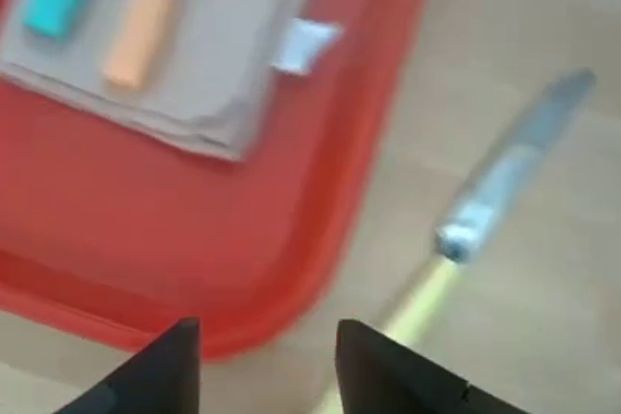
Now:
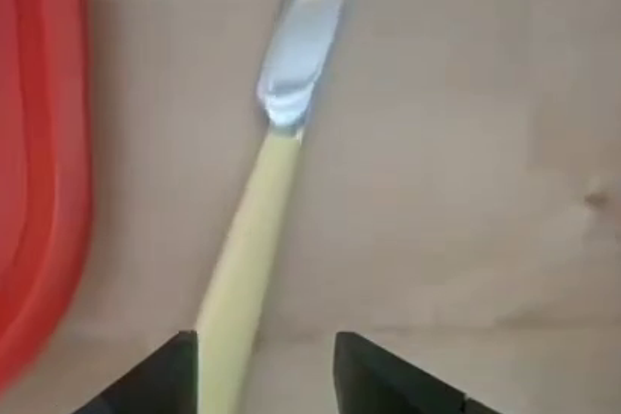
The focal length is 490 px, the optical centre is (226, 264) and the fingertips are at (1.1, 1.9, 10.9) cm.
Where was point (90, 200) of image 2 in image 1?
[331, 263]
